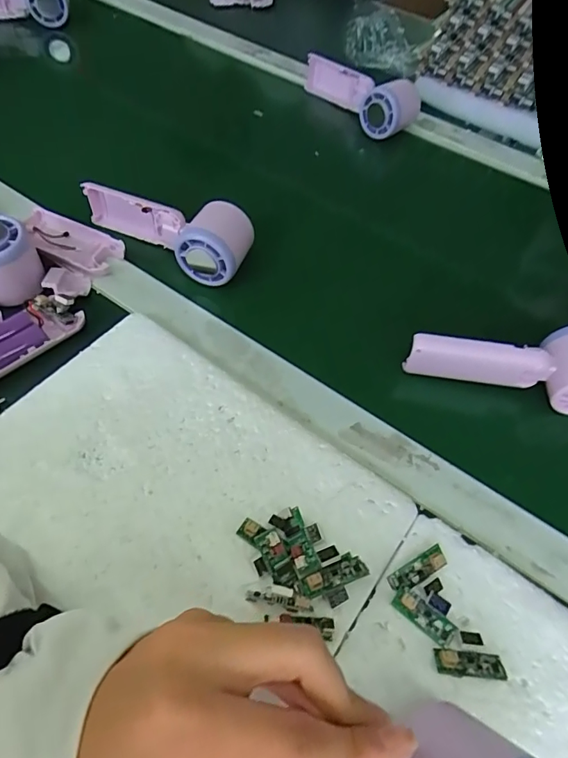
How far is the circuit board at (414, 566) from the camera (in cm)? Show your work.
Endpoints: (390, 588), (443, 552)
Real span ≈ 3.9 cm
Span in the image = √((443 − 390)² + (588 − 552)²) = 64 px
Focal length ≈ 470 px
Depth = focal length × real span / span in the image = 470 × 3.9 / 64 = 28.6 cm
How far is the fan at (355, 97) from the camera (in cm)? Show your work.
Endpoints: (304, 85), (418, 117)
Real span ≈ 15.3 cm
Span in the image = √((418 − 304)² + (117 − 85)²) = 118 px
Depth = focal length × real span / span in the image = 470 × 15.3 / 118 = 60.9 cm
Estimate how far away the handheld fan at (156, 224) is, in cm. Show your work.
Endpoints: (80, 183), (236, 273)
Real span ≈ 16.7 cm
Span in the image = √((236 − 80)² + (273 − 183)²) = 180 px
Depth = focal length × real span / span in the image = 470 × 16.7 / 180 = 43.6 cm
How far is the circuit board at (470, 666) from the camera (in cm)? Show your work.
Endpoints: (435, 661), (504, 667)
Real span ≈ 3.9 cm
Span in the image = √((504 − 435)² + (667 − 661)²) = 69 px
Depth = focal length × real span / span in the image = 470 × 3.9 / 69 = 26.6 cm
